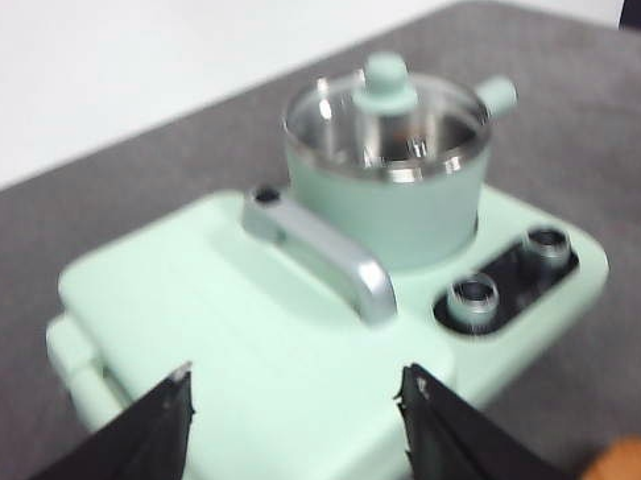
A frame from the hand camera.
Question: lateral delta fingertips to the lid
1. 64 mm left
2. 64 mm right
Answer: 2

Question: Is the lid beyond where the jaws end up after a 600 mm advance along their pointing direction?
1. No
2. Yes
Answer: 1

